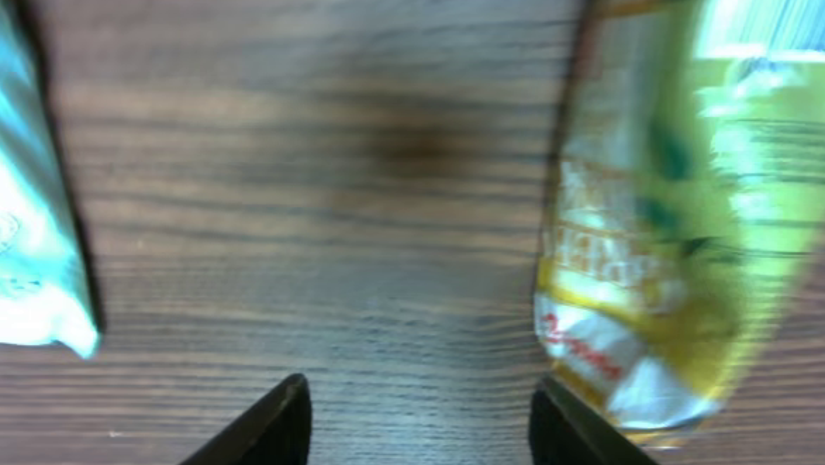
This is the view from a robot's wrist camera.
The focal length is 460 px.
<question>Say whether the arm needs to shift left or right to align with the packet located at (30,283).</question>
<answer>left</answer>
